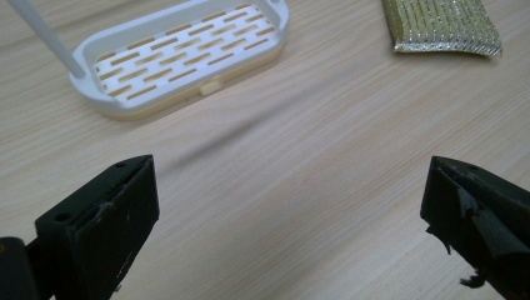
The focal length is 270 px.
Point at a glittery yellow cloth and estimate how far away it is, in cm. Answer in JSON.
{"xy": [435, 25], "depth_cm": 23.3}
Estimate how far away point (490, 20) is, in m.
0.24
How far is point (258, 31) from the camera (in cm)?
22.2
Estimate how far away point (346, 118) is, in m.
0.21
